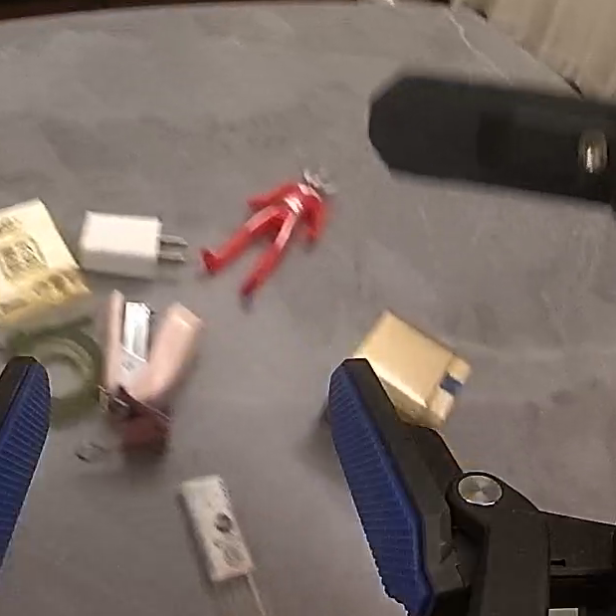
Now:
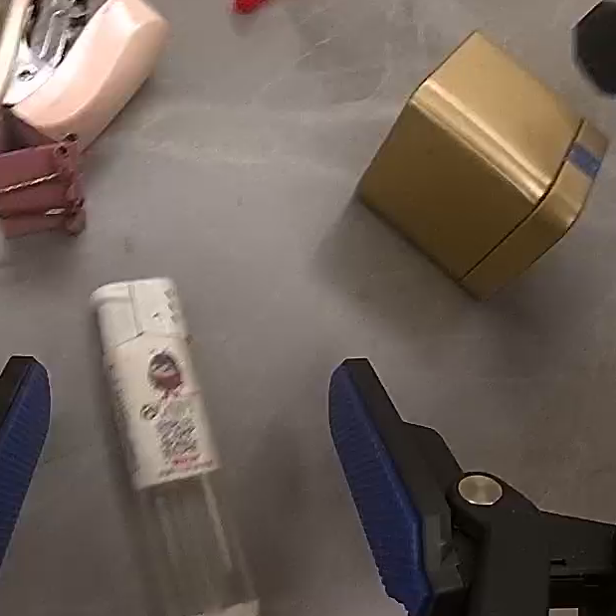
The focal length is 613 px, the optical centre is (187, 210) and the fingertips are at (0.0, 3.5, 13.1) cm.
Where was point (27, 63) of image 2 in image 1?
[126, 359]
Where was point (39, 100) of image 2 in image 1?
[137, 382]
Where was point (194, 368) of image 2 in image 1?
[239, 522]
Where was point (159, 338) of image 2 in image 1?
[218, 507]
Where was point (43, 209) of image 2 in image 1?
[149, 445]
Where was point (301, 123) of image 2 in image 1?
[288, 370]
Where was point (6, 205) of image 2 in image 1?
[131, 445]
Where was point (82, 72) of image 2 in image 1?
[159, 363]
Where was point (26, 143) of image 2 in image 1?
[141, 414]
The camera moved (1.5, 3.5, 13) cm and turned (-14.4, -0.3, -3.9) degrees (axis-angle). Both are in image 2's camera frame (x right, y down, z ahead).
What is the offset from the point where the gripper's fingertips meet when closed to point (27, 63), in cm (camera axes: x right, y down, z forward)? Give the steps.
In image 1: (126, 359)
Lens distortion: too large to triangulate
Estimated depth: about 16.0 cm
Right of the camera: about -4.4 cm
Down from the camera: about -4.0 cm
Offset = (right, down, depth) - fingertips = (-4.4, -4.0, 16.0) - (0.0, 3.5, 13.1) = (-4.4, -7.5, 2.9) cm
Between the fingers? no
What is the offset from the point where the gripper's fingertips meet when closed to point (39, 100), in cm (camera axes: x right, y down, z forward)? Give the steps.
In image 1: (137, 382)
Lens distortion: too large to triangulate
Estimated depth: about 15.2 cm
Right of the camera = (x - centre x) * depth / focal length = (39 - 187) * 15.2 / 613 = -3.7 cm
Down from the camera = (y - centre y) * depth / focal length = (100 - 210) * 15.2 / 613 = -2.7 cm
Offset = (right, down, depth) - fingertips = (-3.7, -2.7, 15.2) - (0.0, 3.5, 13.1) = (-3.7, -6.2, 2.1) cm
Between the fingers? no
